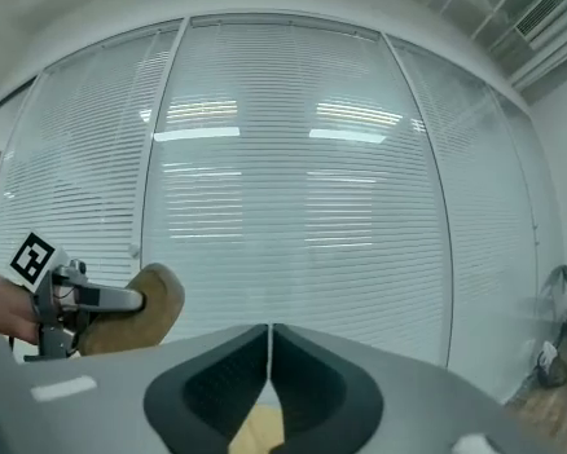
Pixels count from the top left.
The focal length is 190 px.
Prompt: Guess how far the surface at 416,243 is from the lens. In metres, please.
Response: Its depth is about 0.617 metres.

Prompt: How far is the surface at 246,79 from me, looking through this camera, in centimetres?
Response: Somewhere near 66.9 centimetres.

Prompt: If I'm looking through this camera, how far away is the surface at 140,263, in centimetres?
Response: The camera is 49.9 centimetres from the surface at 140,263.

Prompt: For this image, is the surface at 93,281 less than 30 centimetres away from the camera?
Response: No.

